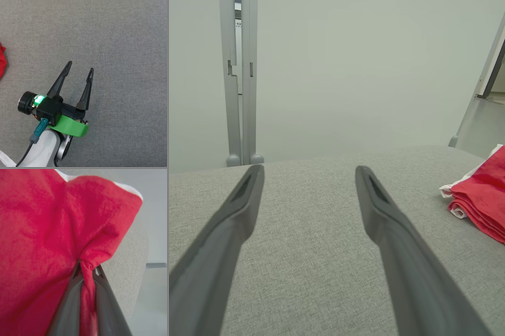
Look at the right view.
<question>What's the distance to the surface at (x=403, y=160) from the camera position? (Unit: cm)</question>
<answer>Approximately 48.8 centimeters.</answer>
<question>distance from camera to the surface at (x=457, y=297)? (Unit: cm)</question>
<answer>Approximately 6.1 centimeters.</answer>
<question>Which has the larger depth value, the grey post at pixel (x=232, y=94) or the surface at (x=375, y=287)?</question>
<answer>The grey post at pixel (x=232, y=94).</answer>
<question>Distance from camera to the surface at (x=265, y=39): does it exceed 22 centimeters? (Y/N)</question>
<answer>Y.</answer>
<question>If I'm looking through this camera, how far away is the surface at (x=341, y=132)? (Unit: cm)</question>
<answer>Approximately 79.4 centimeters.</answer>
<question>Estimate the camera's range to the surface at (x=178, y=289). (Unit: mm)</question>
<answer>Approximately 48 millimeters.</answer>
